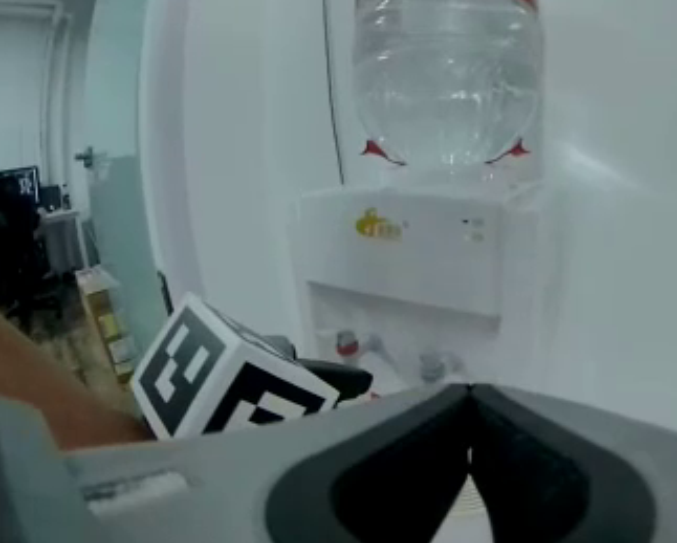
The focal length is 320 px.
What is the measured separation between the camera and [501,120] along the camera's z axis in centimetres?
30.9

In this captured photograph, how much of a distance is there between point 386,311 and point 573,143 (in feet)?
1.291

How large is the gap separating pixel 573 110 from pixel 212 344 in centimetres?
54.3

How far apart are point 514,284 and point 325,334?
0.244 m

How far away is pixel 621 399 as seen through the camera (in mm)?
429

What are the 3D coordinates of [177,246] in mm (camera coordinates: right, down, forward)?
(-390, -51, 796)

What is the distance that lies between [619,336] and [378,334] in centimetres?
42.5

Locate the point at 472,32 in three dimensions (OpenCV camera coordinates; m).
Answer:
(0.122, -0.256, 0.259)

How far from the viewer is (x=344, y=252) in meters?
0.362

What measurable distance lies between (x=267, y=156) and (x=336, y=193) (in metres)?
0.609

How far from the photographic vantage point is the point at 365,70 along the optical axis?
342 millimetres

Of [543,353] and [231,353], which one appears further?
[543,353]

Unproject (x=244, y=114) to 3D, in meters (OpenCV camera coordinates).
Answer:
(-0.270, -0.398, 0.822)

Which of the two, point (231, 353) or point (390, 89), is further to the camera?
point (390, 89)

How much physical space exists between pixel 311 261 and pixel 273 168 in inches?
21.67

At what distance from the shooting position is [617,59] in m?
0.284

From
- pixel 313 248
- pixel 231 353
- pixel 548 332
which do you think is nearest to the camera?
pixel 231 353

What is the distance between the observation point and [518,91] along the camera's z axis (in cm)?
28.5

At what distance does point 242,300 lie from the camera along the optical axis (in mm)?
926

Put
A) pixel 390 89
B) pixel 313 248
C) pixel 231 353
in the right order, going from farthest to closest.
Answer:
pixel 313 248, pixel 390 89, pixel 231 353

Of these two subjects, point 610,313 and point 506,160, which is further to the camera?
point 610,313

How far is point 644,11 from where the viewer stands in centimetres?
22.4

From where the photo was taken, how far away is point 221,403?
154 mm
